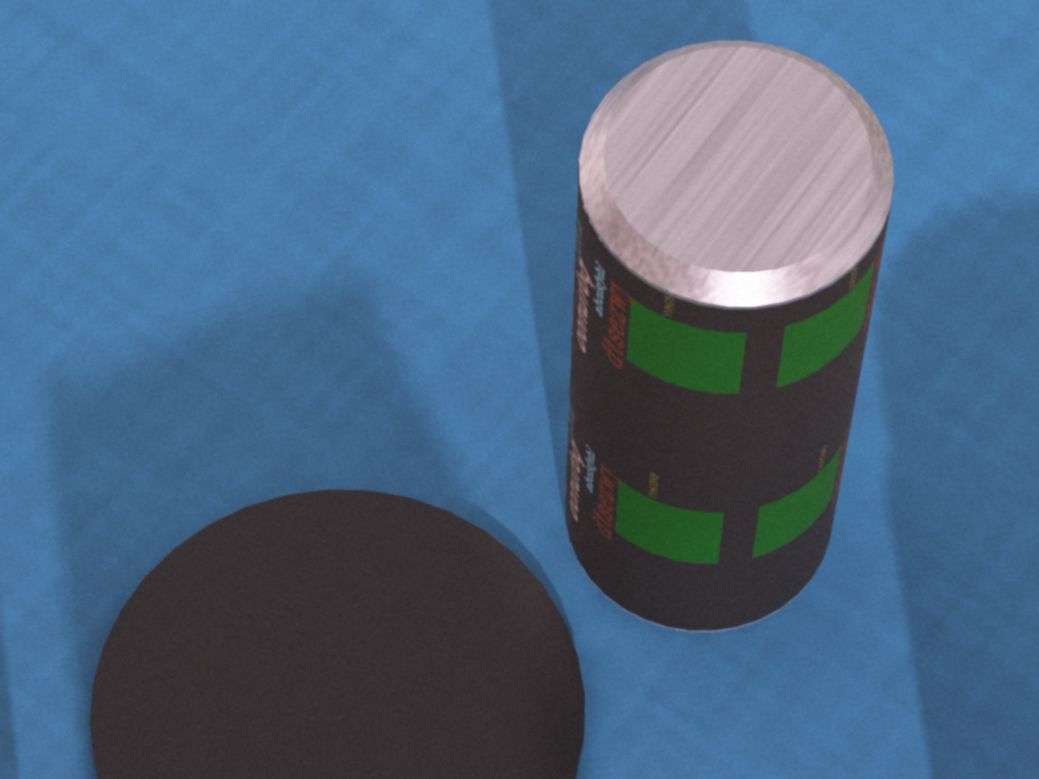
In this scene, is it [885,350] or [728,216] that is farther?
[885,350]

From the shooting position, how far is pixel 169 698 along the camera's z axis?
703 mm

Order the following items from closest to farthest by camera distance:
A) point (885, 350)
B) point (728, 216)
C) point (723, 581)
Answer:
point (728, 216), point (723, 581), point (885, 350)

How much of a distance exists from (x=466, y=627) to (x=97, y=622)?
7.3 cm

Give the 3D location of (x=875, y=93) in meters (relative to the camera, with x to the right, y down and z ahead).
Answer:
(0.076, -0.063, 0.777)

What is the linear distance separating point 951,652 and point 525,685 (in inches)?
3.31

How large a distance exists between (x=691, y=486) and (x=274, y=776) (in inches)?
4.06

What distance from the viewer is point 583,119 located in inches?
30.46

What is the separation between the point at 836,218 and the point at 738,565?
103 mm

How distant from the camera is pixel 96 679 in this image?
2.314 feet

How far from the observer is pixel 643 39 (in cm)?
78.4

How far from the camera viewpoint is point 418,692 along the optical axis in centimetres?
70.4

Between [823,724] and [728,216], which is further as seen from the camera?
[823,724]

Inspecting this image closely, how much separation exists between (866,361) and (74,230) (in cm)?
16.6

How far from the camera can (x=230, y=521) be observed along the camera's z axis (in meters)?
0.72

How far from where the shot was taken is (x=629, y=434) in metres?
0.65

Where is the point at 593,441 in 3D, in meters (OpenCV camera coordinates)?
(0.014, 0.009, 0.668)

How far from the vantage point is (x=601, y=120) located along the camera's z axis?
2.020ft

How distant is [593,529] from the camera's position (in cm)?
69.6

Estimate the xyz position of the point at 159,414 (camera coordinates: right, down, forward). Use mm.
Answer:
(-73, 5, 738)

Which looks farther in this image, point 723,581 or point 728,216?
point 723,581

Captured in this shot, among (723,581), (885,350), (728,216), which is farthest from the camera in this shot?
(885,350)
